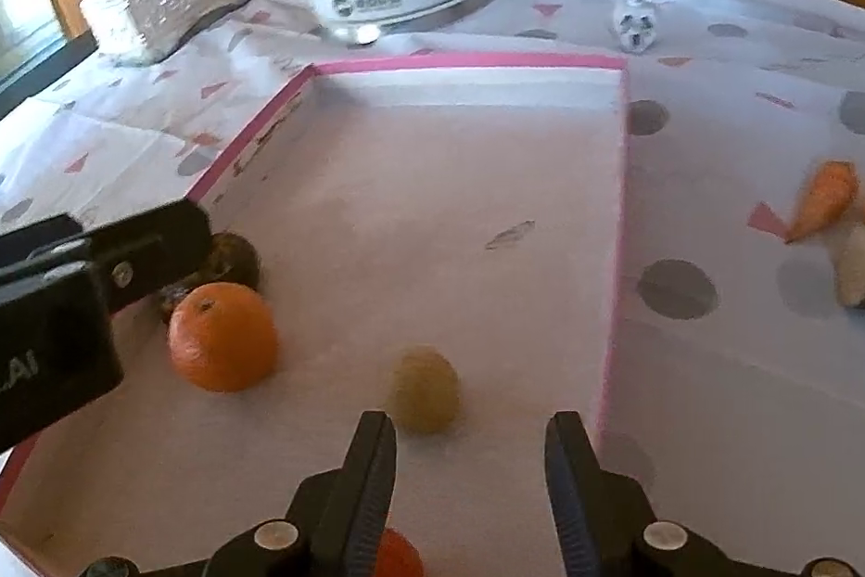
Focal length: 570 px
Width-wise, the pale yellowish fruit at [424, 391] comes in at 2.1 cm.
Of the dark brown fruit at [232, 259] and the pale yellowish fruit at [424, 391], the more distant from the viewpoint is the dark brown fruit.
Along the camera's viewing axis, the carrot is 21.9 cm out.
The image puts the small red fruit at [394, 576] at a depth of 12.3 cm.
